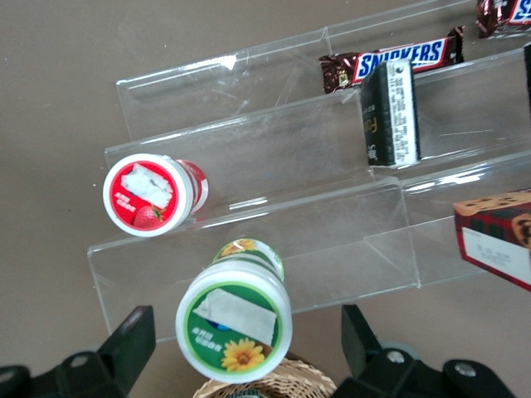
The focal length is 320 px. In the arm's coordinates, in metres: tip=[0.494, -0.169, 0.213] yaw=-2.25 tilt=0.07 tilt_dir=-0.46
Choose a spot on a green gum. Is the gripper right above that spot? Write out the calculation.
Green gum: pixel (235, 317)
Spot straight below the gripper: (249, 309)
Offset right in the picture ≈ -0.005 m
Offset up in the picture ≈ 0.001 m
Picture right, in the arm's axes = (cos(yaw), sin(yaw)) = (cos(-2.25), sin(-2.25)) = (-0.628, -0.778)
Picture up, in the arm's axes = (-sin(yaw), cos(yaw)) = (0.778, -0.628)
Move = offset right × picture right + offset up × picture up = -0.005 × (-0.628, -0.778) + 0.001 × (0.778, -0.628) = (0.004, 0.003) m
Goal = tip + move = (0.494, -0.169) + (0.004, 0.003) = (0.498, -0.166) m
Distance to move = √(0.004² + 0.003²) = 0.005 m
Lined up (within 0.02 m)? 0.005 < 0.02, so yes
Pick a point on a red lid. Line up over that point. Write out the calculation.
Red lid: pixel (143, 194)
Spot straight below the gripper: (249, 309)
Offset right in the picture ≈ -0.070 m
Offset up in the picture ≈ 0.054 m
Picture right, in the arm's axes = (cos(yaw), sin(yaw)) = (cos(-2.25), sin(-2.25)) = (-0.628, -0.778)
Picture up, in the arm's axes = (-sin(yaw), cos(yaw)) = (0.778, -0.628)
Move = offset right × picture right + offset up × picture up = -0.070 × (-0.628, -0.778) + 0.054 × (0.778, -0.628) = (0.086, 0.021) m
Goal = tip + move = (0.494, -0.169) + (0.086, 0.021) = (0.580, -0.148) m
Distance to move = √(0.086² + 0.021²) = 0.089 m
Already lined up (within 0.02 m)? 0.089 ≥ 0.02, so no
